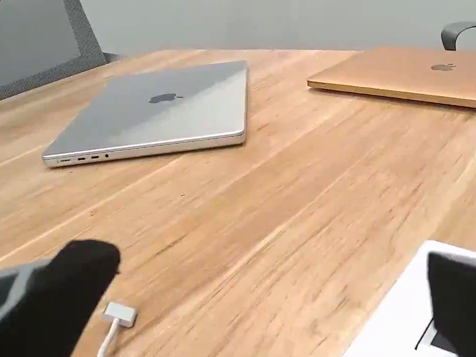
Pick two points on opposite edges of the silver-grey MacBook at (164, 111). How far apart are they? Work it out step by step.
Actual size ≈ 22.2 cm
Opposite edges: (70, 124), (246, 101)
Size in pixels = √((246 − 70)² + (124 − 101)²) = 177 px
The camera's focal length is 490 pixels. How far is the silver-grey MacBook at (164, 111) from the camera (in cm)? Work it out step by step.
Distance = focal length × actual size ÷ size in pixels = 490 × 22.2 ÷ 177 = 61.5 cm
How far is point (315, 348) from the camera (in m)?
0.253
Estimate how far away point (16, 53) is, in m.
1.206
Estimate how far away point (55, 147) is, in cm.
52.7
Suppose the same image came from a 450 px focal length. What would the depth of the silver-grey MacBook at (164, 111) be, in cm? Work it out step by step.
Distance = focal length × actual size ÷ size in pixels = 450 × 22.2 ÷ 177 = 56.4 cm
